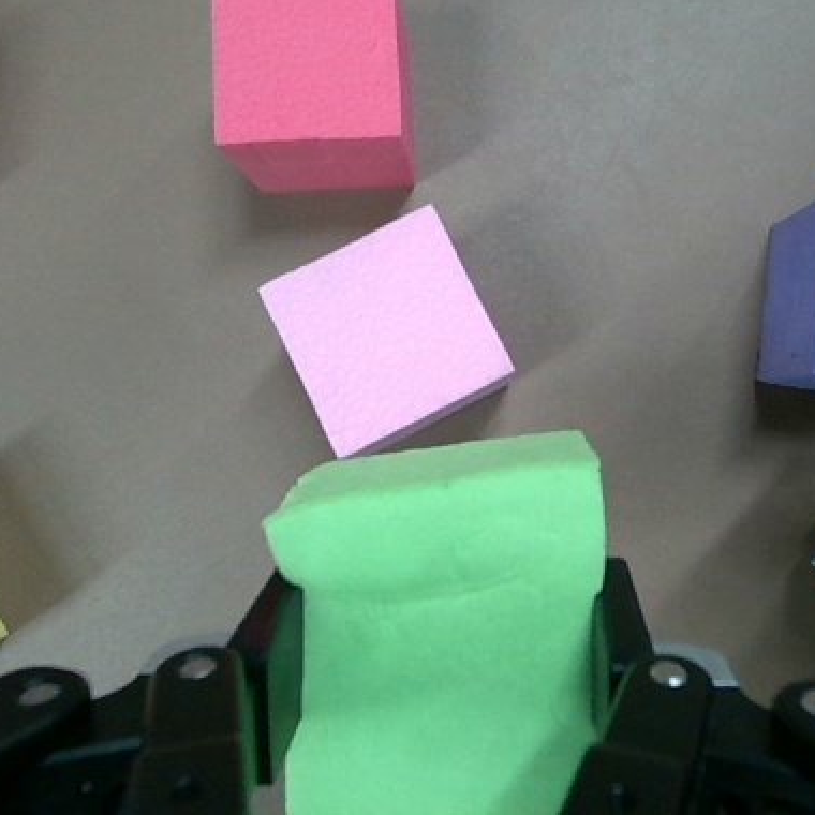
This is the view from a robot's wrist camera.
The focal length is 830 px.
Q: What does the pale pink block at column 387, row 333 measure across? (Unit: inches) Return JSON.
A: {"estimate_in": 2.3}
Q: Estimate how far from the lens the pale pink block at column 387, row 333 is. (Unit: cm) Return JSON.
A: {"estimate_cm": 25.6}
